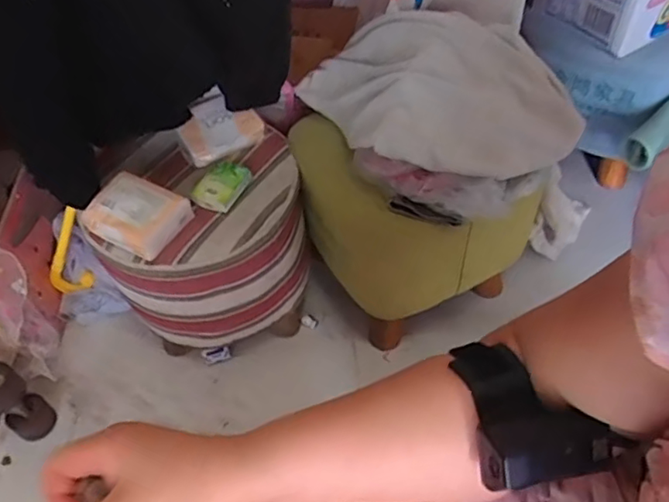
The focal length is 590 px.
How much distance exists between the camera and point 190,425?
2.936ft

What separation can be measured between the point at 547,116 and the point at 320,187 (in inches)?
11.75

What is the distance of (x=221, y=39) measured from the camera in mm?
729

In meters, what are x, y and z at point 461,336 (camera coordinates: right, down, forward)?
(0.210, 0.142, 0.991)

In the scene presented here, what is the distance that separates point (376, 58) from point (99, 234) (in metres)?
0.419

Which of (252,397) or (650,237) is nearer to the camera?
(650,237)

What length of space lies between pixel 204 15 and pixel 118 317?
524mm

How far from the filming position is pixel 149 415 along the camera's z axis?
3.068 ft

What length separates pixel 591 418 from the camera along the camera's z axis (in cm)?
31.9

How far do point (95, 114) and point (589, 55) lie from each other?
0.728 m

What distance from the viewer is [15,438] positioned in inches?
34.95

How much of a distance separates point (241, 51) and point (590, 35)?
0.538 meters

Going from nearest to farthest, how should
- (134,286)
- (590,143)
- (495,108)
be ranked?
(495,108), (134,286), (590,143)

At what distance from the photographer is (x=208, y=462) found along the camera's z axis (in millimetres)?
322

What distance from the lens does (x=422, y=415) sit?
343 millimetres

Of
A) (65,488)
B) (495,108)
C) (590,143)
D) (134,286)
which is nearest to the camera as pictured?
(65,488)

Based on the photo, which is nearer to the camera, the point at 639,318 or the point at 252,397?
the point at 639,318

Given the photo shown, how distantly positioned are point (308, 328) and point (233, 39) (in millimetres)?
468

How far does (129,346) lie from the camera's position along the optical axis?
3.174 ft

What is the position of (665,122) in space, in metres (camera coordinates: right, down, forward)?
(0.503, -0.196, 0.906)

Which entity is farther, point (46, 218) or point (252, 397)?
point (46, 218)

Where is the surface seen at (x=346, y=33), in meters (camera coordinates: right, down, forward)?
(0.022, -0.400, 1.093)

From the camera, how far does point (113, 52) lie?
0.689 m
